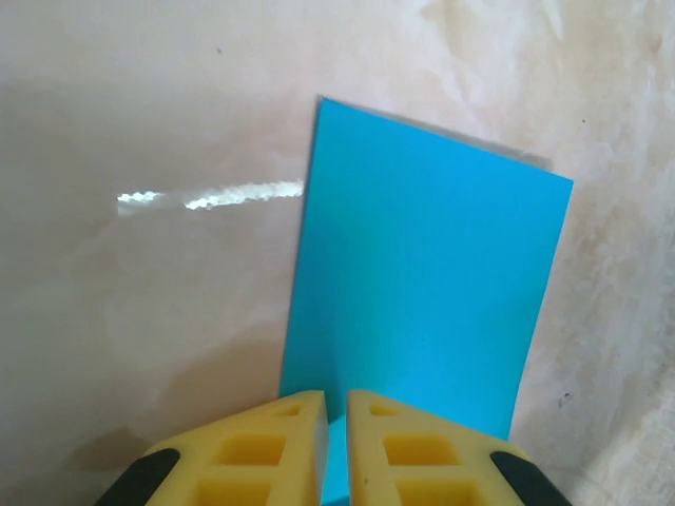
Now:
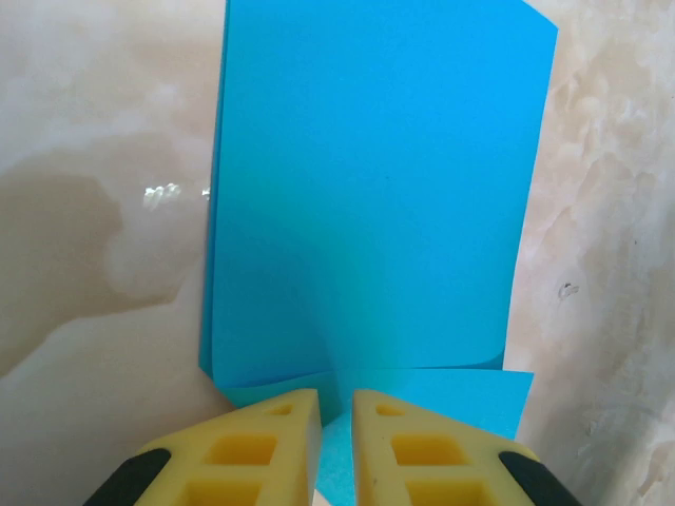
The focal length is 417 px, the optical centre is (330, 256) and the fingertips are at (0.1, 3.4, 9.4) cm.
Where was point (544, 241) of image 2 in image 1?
[555, 361]
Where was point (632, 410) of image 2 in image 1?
[598, 494]
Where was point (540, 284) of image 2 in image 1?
[546, 394]
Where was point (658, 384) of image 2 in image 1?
[619, 472]
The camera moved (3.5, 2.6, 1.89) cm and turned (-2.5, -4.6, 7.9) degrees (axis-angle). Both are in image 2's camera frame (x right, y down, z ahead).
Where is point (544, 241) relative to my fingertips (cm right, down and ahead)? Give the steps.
Match in image 1: (555, 361)
Lens distortion: small
With the camera's turn undone = (555, 361) rotated by (2.5, 4.6, -7.9) degrees = (610, 311)
Shift in y = 311 - 241 = 70 px
Pixels from centre = 311 - 256 = 55 px
Depth = (focal length * move down - pixels from centre * move ahead) / shift = (417 * 2.6 - 55 * 1.89) / 70 = (1084.2 - 103.95) / 70 = 980.25 / 70 = 14.0 cm
Right of the camera = (x - centre x) * depth / focal length = (544 - 330) * 14.0 / 417 = 7.2 cm
Down from the camera = (y - centre y) * depth / focal length = (241 - 256) * 14.0 / 417 = -0.5 cm
Offset = (right, down, depth) - fingertips = (7.2, -0.5, 14.0) - (0.1, 3.4, 9.4) = (7.1, -3.9, 4.6) cm
Between the fingers? no
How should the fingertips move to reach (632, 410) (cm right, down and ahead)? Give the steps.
Match in image 1: (598, 494)
Lens distortion: small
With the camera's turn undone = (598, 494) rotated by (2.5, 4.6, -7.9) degrees = (672, 441)
Shift in x = 672 - 632 = 40 px
Pixels from centre = 672 - 330 = 342 px
Depth = (focal length * move right - pixels from centre * move ahead) / shift = (417 * 3.5 - 342 * 1.89) / 40 = (1459.5 - 646.38) / 40 = 813.12 / 40 = 20.3 cm
Right of the camera ~ 14.9 cm
Down from the camera ~ 7.7 cm
Offset = (right, down, depth) - fingertips = (14.9, 7.7, 20.3) - (0.1, 3.4, 9.4) = (14.8, 4.3, 10.9) cm
Between the fingers? no
